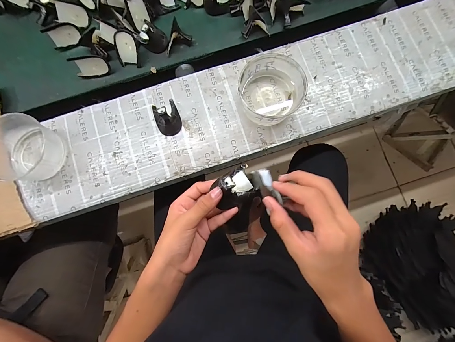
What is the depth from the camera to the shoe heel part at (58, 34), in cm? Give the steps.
Edge pixels: (40, 31), (80, 31)
Actual size parallel to the image plane: about 8.4 cm
Size in the image = 80 - 40 = 40 px
Focal length: about 220 px
Depth = focal length * actual size / size in the image = 220 * 8.4 / 40 = 46.2 cm
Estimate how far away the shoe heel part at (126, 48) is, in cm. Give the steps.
Edge pixels: (120, 29), (124, 66)
Actual size parallel to the image plane: about 7.6 cm
Size in the image = sqrt((124 - 120)^2 + (66 - 29)^2) = 37 px
Depth = focal length * actual size / size in the image = 220 * 7.6 / 37 = 45.2 cm
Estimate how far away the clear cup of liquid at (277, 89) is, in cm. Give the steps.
Edge pixels: (269, 52), (269, 126)
Actual size parallel to the image plane: about 13.8 cm
Size in the image = 126 - 52 = 74 px
Depth = focal length * actual size / size in the image = 220 * 13.8 / 74 = 41.0 cm
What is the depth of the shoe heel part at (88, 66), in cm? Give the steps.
Edge pixels: (66, 59), (110, 71)
Actual size parallel to the image plane: about 9.4 cm
Size in the image = sqrt((110 - 66)^2 + (71 - 59)^2) = 46 px
Depth = focal length * actual size / size in the image = 220 * 9.4 / 46 = 45.0 cm
